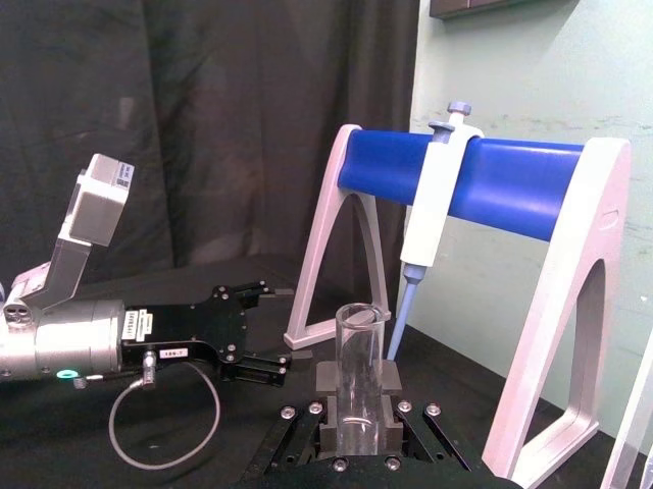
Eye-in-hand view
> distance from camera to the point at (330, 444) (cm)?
The depth is 13.8 centimeters.
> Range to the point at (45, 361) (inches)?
Around 11.0 inches.
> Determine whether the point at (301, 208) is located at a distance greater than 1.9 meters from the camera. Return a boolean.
False
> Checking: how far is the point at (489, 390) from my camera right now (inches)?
Its depth is about 17.6 inches.
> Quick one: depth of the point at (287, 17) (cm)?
72.5 centimeters from the camera.
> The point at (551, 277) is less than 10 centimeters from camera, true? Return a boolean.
False
